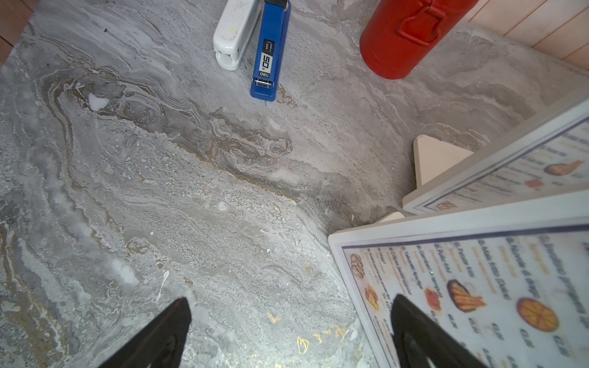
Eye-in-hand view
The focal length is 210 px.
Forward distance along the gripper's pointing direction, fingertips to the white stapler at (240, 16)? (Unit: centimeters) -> 23.0
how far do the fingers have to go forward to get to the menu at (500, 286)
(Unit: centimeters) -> 0.8
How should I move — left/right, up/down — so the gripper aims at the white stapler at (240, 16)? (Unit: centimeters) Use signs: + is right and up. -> -5.6, 14.6
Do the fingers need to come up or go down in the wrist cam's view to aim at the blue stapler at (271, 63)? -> up
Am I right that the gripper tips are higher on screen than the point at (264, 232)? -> no
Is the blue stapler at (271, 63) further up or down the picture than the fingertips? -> up
